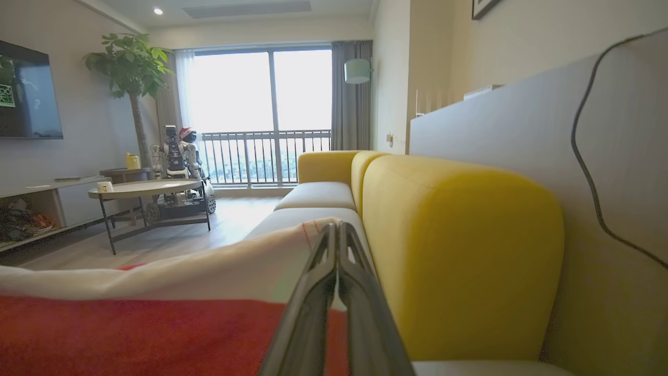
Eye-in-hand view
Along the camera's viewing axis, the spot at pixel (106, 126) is nine feet out.
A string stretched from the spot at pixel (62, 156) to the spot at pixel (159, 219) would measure three feet.
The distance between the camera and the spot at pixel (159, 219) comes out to nine feet.
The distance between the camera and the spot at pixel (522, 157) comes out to two feet.
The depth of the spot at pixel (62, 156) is eight feet.
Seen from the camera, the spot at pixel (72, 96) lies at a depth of eight feet.
